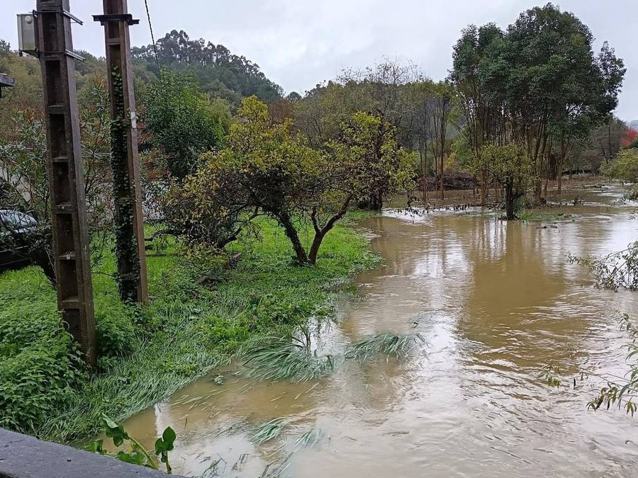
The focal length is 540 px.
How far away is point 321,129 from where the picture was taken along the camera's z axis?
29.3 metres

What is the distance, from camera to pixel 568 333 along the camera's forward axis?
7750mm

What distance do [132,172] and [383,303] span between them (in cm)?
494

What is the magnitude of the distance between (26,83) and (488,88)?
2447 cm

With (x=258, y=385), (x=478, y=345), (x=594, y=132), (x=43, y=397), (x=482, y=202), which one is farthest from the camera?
(x=594, y=132)

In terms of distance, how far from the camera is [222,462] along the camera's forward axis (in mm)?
4284

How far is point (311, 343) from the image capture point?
7.40 meters

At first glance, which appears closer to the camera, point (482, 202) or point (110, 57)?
point (110, 57)

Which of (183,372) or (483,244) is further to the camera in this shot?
(483,244)

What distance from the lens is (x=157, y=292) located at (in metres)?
8.92

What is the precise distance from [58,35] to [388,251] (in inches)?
471

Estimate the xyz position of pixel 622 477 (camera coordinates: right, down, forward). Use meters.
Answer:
(2.29, 1.80, 4.11)

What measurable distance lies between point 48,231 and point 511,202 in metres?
18.9

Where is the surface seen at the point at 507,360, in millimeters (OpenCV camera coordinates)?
(2319, 1498, 6658)

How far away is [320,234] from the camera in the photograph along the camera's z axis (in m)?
12.3

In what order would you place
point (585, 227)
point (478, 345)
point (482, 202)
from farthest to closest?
1. point (482, 202)
2. point (585, 227)
3. point (478, 345)

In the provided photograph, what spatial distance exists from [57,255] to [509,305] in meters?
7.24

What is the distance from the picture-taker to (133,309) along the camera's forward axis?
682cm

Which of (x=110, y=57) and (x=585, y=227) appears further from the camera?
(x=585, y=227)

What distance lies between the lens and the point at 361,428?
4.90 m

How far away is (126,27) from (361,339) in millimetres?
5037

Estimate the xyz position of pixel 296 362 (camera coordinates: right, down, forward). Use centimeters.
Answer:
(-26, 147, 636)

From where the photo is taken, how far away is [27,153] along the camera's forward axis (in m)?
7.71
